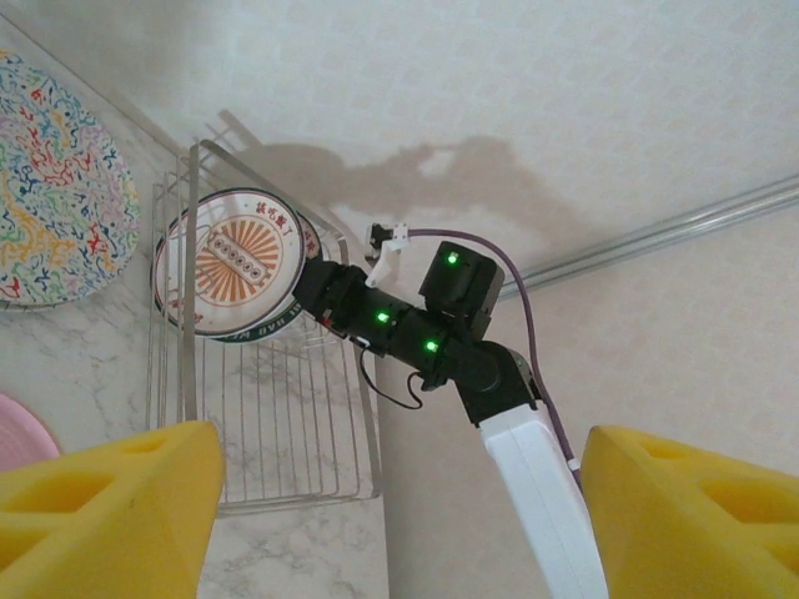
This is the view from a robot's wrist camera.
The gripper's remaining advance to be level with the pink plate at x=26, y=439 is 7.7 inches.
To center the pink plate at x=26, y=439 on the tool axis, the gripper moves 11.4 inches to the left and 8.1 inches down.
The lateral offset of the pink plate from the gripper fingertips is 11.4 inches to the left.
